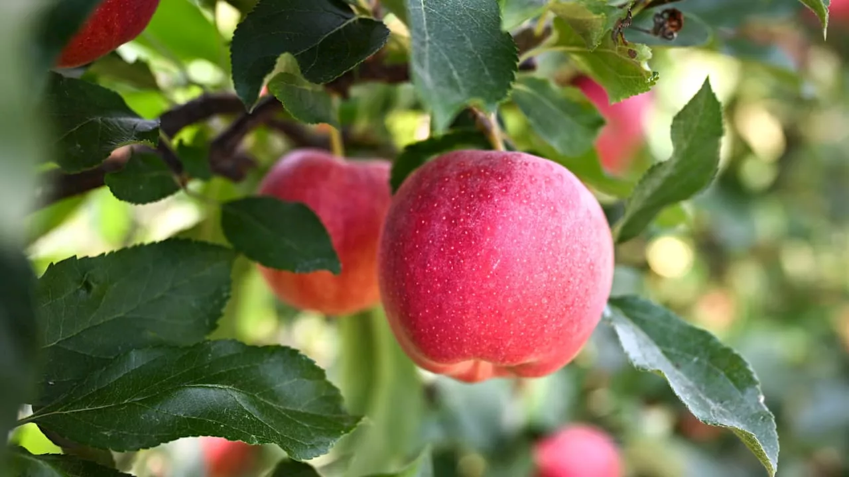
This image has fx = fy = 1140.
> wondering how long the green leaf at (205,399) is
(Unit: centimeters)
10.0 cm
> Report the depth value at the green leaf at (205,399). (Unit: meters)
0.363 m
